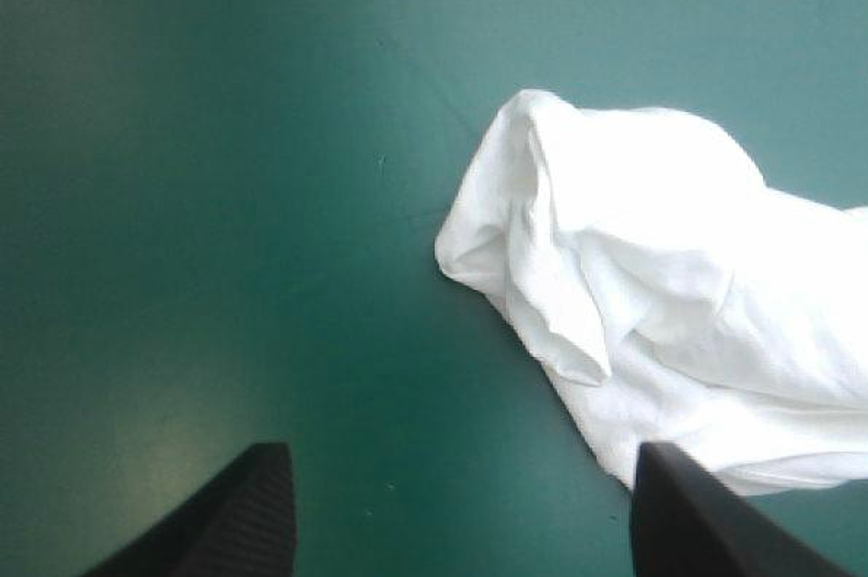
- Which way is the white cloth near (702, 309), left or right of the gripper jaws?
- Right.
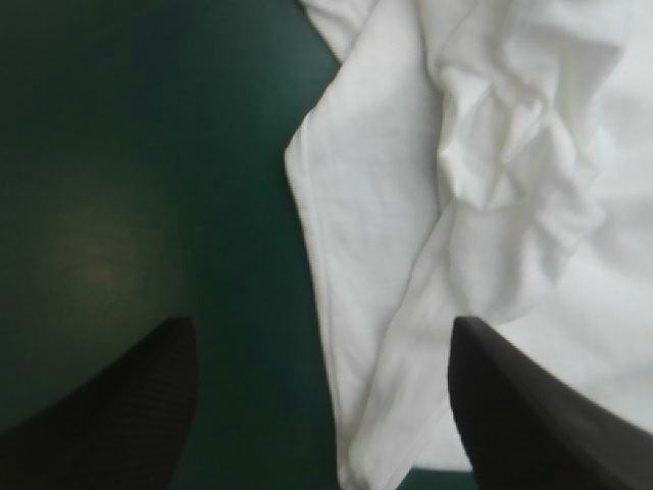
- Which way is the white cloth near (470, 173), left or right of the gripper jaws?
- Right.
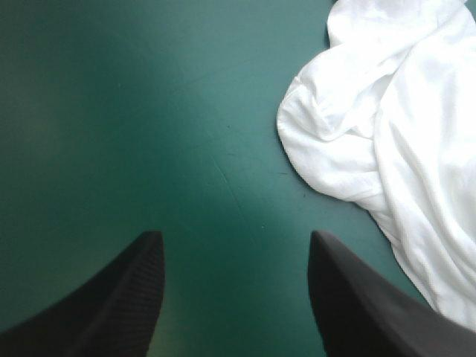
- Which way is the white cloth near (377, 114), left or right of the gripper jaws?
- Right.
